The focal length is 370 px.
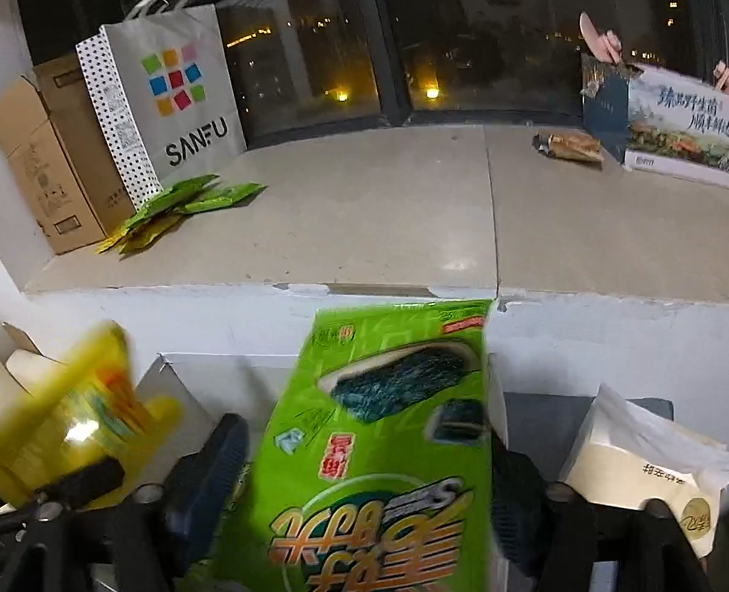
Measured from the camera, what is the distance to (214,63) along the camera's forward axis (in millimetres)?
654

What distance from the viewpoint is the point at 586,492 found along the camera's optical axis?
0.582 ft

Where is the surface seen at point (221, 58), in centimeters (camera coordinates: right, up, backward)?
(-31.6, 55.0, -66.8)

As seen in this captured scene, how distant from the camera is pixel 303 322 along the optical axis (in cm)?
33.9

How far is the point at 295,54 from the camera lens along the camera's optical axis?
2.212 feet

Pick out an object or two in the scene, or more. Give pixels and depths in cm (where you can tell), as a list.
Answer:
- yellow pouch [69, 435]: 13.2 cm
- green seaweed pack [374, 484]: 8.7 cm
- SANFU bag [165, 94]: 56.4 cm
- printed carton [692, 130]
- tissue box [651, 479]
- cardboard box [51, 166]: 47.3 cm

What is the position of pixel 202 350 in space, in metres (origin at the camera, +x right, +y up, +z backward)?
(-0.200, -0.065, -0.423)

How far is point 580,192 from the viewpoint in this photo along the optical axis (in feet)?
1.218

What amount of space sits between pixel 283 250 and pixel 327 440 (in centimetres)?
29.4

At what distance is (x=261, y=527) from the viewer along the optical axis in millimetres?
79

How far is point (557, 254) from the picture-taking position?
0.289 meters

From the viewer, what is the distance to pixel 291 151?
704mm

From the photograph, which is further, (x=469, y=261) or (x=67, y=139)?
(x=67, y=139)

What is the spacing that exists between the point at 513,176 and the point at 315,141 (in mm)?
450

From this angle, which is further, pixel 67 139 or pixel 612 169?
pixel 67 139

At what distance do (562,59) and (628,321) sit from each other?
589 millimetres

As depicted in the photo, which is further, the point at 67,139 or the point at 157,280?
the point at 67,139

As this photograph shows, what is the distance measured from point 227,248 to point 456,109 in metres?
0.550
